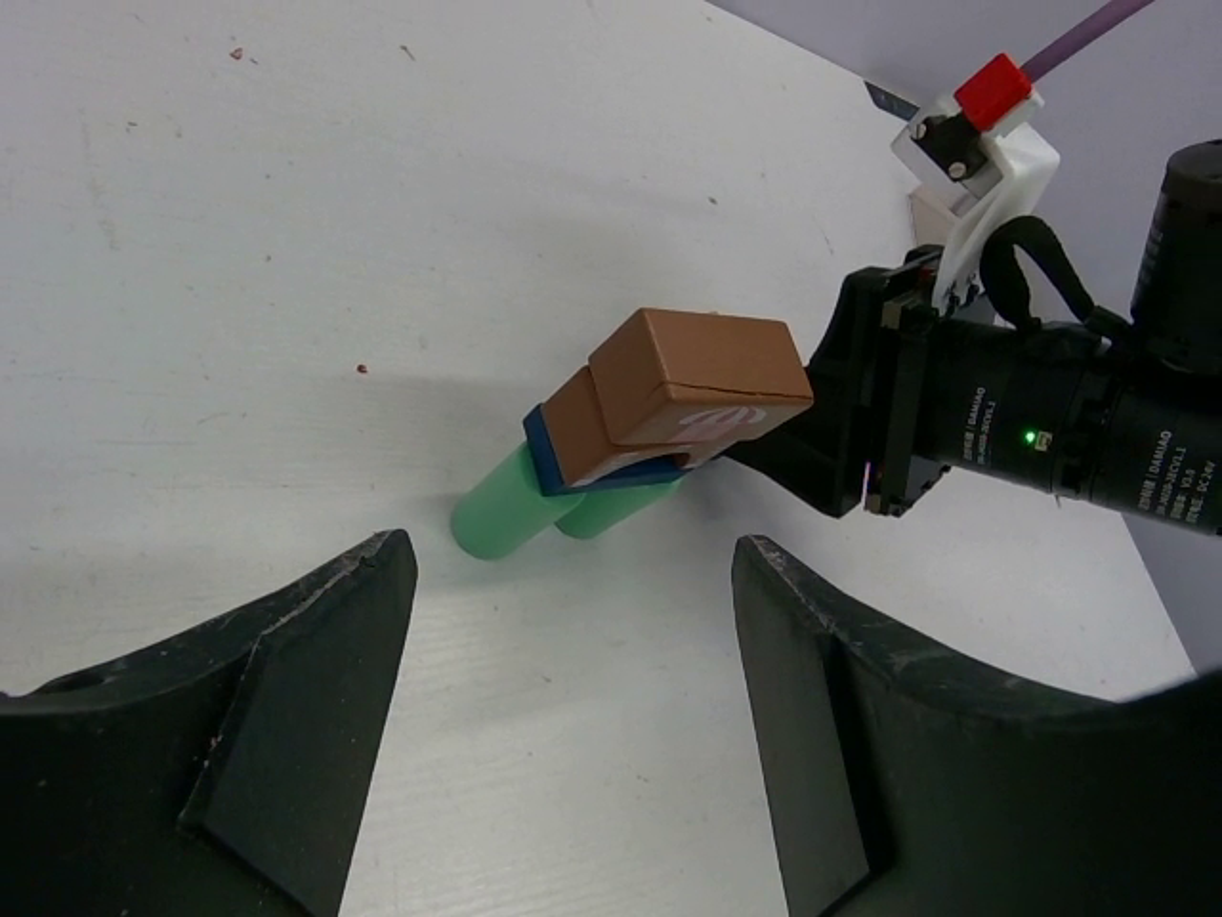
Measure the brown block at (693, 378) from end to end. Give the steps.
Physical size ≈ 6.6 cm
Endpoints: (592, 375), (805, 383)
Apparent size = √((805 - 592)² + (383 - 375)²) = 213 px
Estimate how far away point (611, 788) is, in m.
0.293
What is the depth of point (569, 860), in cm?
27.3
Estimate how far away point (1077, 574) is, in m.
0.557
